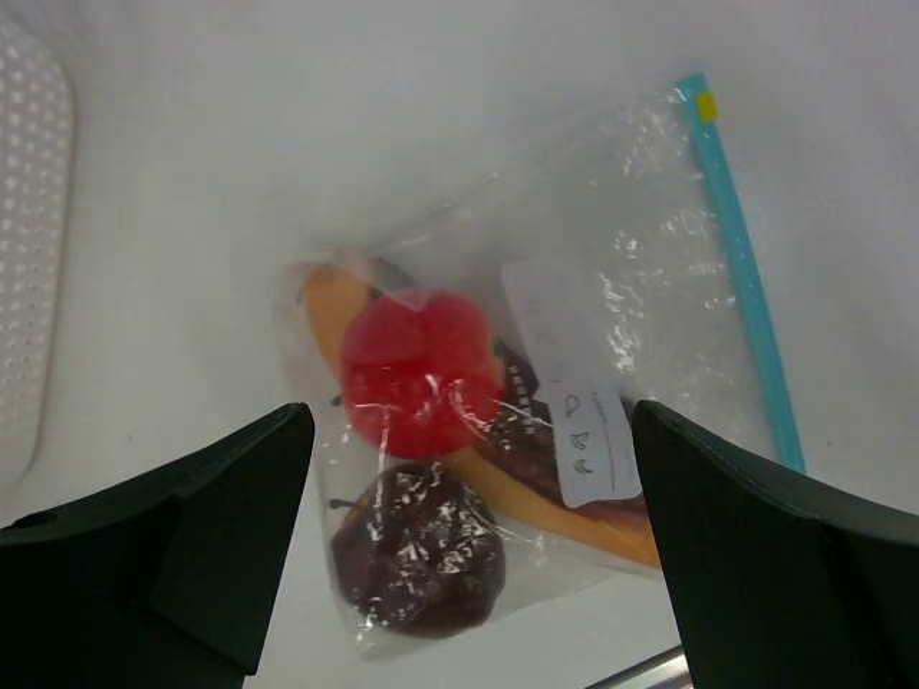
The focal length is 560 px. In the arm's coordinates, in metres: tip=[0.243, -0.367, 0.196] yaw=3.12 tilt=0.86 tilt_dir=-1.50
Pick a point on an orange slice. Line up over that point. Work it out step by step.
Orange slice: pixel (618, 524)
Going straight down, the gripper lands at: (499, 385)
Gap right in the image ≈ 0.059 m
Gap up in the image ≈ -0.080 m
Image right, in the arm's axes = (cos(yaw), sin(yaw)) = (cos(3.12), sin(3.12)) = (-1.000, 0.022)
Image up, in the arm's axes = (-sin(yaw), cos(yaw)) = (-0.022, -1.000)
Move = gap right · image right + gap up · image up = 0.059 · (-1.000, 0.022) + (-0.080) · (-0.022, -1.000) = (-0.057, 0.081) m
Goal = tip + move = (0.243, -0.367) + (-0.057, 0.081) = (0.186, -0.286) m
Distance to move = √((-0.057)² + 0.081²) = 0.099 m
Lined up before the move (within 0.02 m)? 0.099 ≥ 0.02, so no
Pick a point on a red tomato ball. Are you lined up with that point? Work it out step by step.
Red tomato ball: pixel (417, 371)
Going straight down, the gripper lands at: (499, 385)
Gap right in the image ≈ -0.032 m
Gap up in the image ≈ 0.007 m
Image right, in the arm's axes = (cos(yaw), sin(yaw)) = (cos(3.12), sin(3.12)) = (-1.000, 0.022)
Image up, in the arm's axes = (-sin(yaw), cos(yaw)) = (-0.022, -1.000)
Move = gap right · image right + gap up · image up = -0.032 · (-1.000, 0.022) + 0.007 · (-0.022, -1.000) = (0.032, -0.008) m
Goal = tip + move = (0.243, -0.367) + (0.032, -0.008) = (0.275, -0.375) m
Distance to move = √(0.032² + (-0.008)²) = 0.033 m
Lined up (within 0.02 m)? 0.033 ≥ 0.02, so no
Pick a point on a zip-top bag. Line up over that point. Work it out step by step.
Zip-top bag: pixel (646, 244)
Going straight down, the gripper lands at: (499, 385)
Gap right in the image ≈ 0.076 m
Gap up in the image ≈ 0.071 m
Image right, in the arm's axes = (cos(yaw), sin(yaw)) = (cos(3.12), sin(3.12)) = (-1.000, 0.022)
Image up, in the arm's axes = (-sin(yaw), cos(yaw)) = (-0.022, -1.000)
Move = gap right · image right + gap up · image up = 0.076 · (-1.000, 0.022) + 0.071 · (-0.022, -1.000) = (-0.078, -0.069) m
Goal = tip + move = (0.243, -0.367) + (-0.078, -0.069) = (0.165, -0.436) m
Distance to move = √((-0.078)² + (-0.069)²) = 0.104 m
Lined up before the move (within 0.02 m)? 0.104 ≥ 0.02, so no
